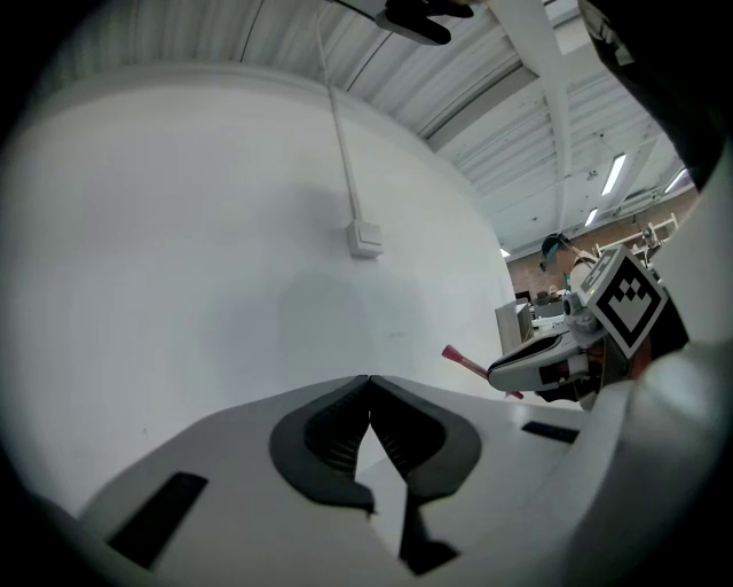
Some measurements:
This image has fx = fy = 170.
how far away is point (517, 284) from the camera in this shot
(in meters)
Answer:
Approximately 3.89 m.
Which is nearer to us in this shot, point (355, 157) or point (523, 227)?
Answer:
Point (355, 157).
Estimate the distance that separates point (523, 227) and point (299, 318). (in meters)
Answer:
Approximately 3.85 m.
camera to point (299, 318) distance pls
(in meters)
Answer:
Approximately 0.32 m.
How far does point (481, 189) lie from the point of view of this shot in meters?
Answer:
Approximately 1.72 m.
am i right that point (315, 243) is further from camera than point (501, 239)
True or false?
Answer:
False.
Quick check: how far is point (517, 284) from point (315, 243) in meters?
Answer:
Approximately 5.50 m.
